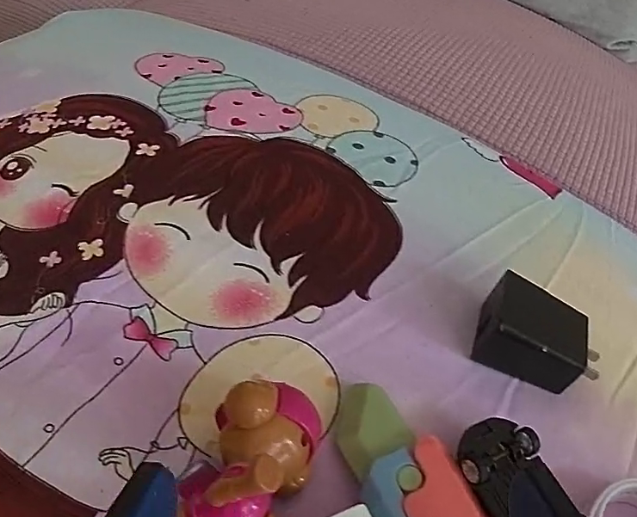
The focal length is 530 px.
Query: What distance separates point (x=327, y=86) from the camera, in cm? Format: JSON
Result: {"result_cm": 39.6}
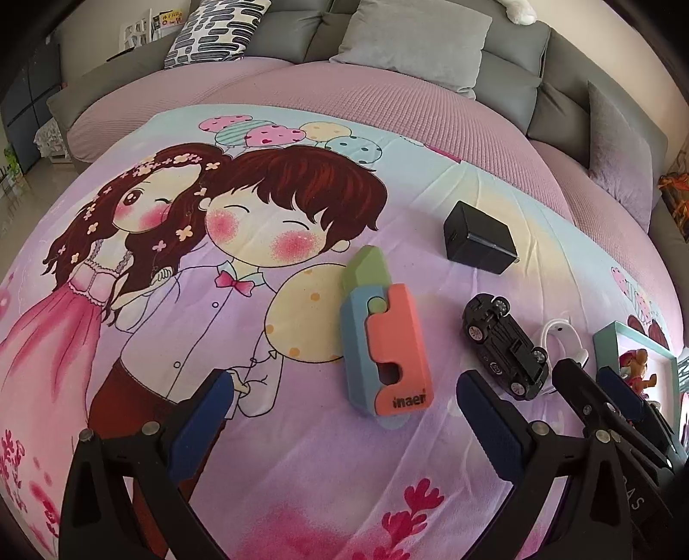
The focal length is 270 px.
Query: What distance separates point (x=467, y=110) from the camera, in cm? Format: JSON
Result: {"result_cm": 41.8}
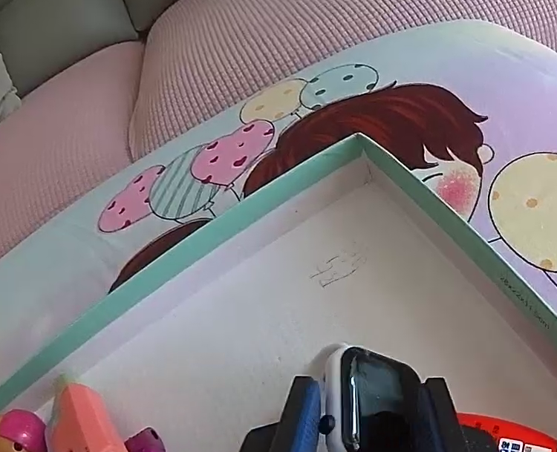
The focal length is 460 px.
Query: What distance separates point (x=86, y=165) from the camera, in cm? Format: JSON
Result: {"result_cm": 46.3}
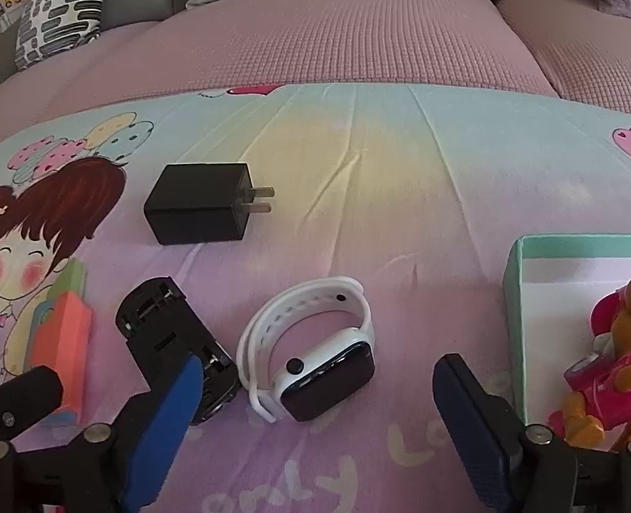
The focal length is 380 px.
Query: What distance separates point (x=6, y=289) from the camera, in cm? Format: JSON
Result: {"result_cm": 21.1}
